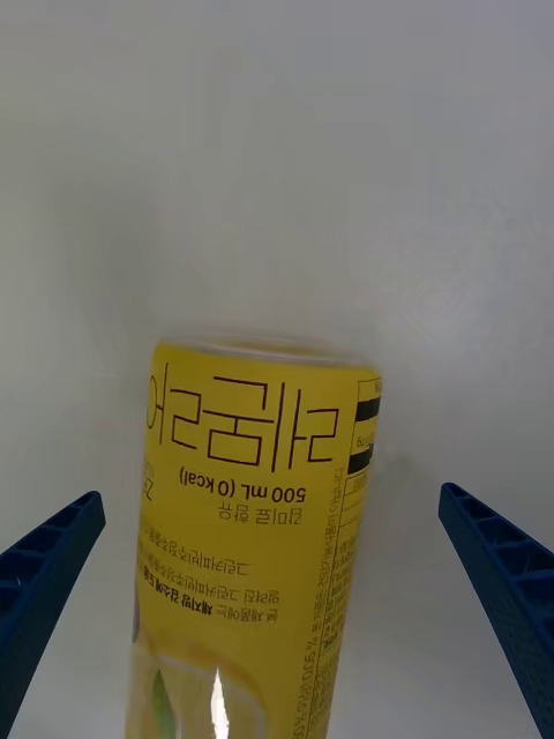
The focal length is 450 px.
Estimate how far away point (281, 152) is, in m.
0.15
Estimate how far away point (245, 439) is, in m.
0.10
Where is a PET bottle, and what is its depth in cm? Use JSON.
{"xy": [247, 554], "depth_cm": 10.2}
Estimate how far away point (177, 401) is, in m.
0.10
